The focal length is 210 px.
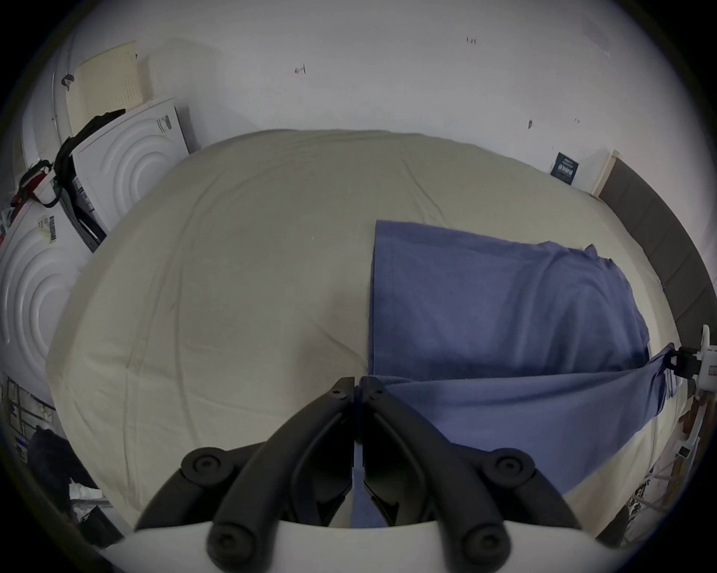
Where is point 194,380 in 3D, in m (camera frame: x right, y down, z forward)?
(-0.155, 0.088, 0.148)

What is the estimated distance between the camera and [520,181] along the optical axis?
0.438 meters

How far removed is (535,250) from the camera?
0.803 ft

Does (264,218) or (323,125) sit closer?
(264,218)

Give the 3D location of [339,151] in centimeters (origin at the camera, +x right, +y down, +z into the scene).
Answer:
(-4.6, -32.6, 44.1)

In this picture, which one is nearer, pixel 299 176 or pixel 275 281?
pixel 275 281

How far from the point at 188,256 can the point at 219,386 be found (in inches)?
7.81

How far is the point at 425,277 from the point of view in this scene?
0.721 ft

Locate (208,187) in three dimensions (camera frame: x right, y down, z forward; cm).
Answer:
(-32.9, -21.8, 35.5)

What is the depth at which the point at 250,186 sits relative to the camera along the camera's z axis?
0.340 meters

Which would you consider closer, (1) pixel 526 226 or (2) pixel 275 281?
(2) pixel 275 281

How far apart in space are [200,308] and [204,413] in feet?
0.372

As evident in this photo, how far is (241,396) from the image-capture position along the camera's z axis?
146mm

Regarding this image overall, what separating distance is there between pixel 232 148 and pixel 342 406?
79.3 centimetres

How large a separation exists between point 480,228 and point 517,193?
25.6 centimetres

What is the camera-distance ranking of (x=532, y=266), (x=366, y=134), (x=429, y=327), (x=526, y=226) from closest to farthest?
(x=429, y=327) < (x=532, y=266) < (x=526, y=226) < (x=366, y=134)

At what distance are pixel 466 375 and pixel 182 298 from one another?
0.314m

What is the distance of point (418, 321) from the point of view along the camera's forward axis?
190 mm

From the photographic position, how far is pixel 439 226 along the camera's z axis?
27.3cm

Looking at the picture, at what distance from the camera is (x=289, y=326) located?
0.186 m

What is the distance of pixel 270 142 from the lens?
0.520 metres

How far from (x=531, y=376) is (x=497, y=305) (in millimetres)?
85

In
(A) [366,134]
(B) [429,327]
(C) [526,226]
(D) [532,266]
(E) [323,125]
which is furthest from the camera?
(E) [323,125]
